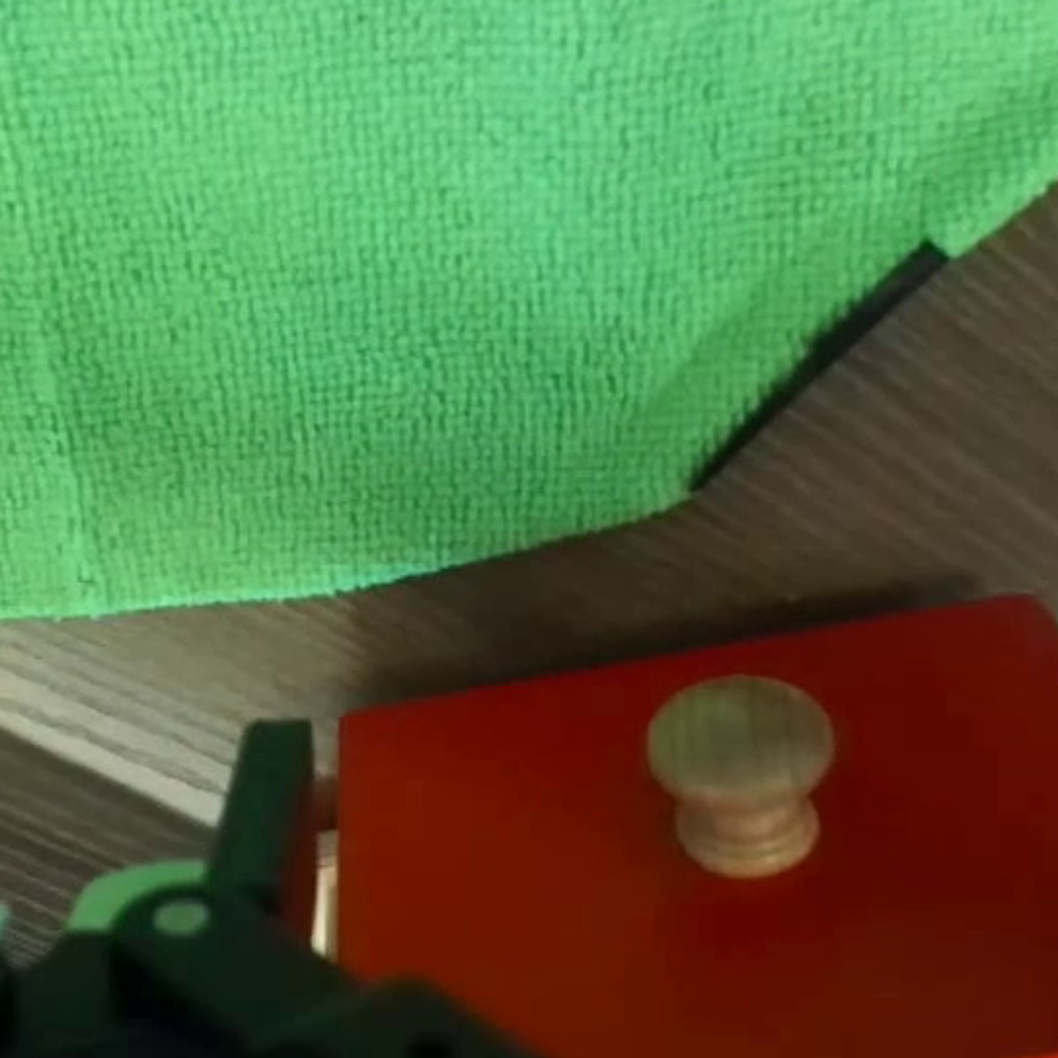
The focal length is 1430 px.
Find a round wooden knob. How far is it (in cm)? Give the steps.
Location: (745, 776)
Endpoints: (741, 677), (741, 879)
Size in the image = 879 - 677 = 202 px
Physical size: about 2.6 cm
Distance from the camera = focal length * physical size / size in the image = 1430 * 2.6 / 202 = 18.4 cm
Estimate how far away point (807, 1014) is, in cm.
15.9
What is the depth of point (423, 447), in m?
0.222
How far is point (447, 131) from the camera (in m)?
0.198
